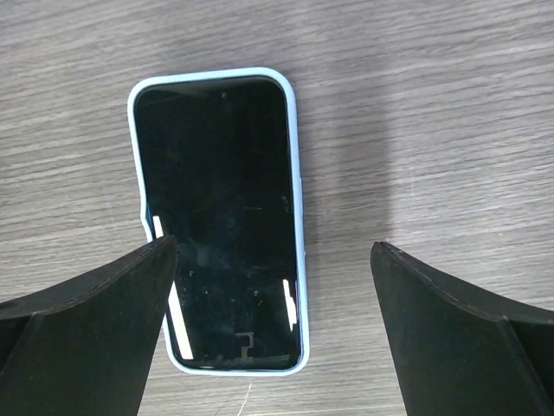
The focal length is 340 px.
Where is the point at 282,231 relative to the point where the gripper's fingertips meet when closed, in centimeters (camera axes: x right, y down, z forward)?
(0.5, -0.6, 1.6)

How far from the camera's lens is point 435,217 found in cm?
16.1

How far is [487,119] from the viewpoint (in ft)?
0.488

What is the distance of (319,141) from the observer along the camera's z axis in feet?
0.516

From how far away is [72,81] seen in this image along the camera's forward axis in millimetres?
160

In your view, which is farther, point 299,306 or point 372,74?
point 299,306

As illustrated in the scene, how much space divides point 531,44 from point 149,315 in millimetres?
187

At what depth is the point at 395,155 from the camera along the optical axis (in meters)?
0.156

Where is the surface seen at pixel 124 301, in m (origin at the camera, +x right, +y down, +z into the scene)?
(-0.046, 0.028, 0.101)

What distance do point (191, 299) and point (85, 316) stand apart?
0.100 m

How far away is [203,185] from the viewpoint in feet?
0.533

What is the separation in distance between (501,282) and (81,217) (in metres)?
0.216

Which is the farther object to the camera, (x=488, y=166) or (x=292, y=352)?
(x=292, y=352)

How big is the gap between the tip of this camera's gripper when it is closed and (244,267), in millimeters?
29

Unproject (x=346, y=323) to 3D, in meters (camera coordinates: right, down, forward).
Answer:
(0.036, 0.061, 0.179)

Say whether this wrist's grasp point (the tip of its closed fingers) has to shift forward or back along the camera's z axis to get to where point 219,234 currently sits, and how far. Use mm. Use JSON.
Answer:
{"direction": "forward", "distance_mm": 19}

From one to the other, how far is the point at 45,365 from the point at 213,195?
10.4 cm

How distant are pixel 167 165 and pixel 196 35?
6.0cm

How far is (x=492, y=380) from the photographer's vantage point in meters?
0.067

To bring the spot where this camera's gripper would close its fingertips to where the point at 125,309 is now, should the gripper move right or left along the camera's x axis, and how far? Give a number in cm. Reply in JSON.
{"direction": "left", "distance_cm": 4.4}

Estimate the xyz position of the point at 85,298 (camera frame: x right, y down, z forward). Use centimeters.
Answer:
(-4.7, 2.2, 8.2)

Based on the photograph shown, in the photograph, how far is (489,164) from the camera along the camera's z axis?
15.3 cm

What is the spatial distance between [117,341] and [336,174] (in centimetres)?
11.1

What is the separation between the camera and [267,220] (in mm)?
164

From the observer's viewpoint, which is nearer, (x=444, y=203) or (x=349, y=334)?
(x=444, y=203)
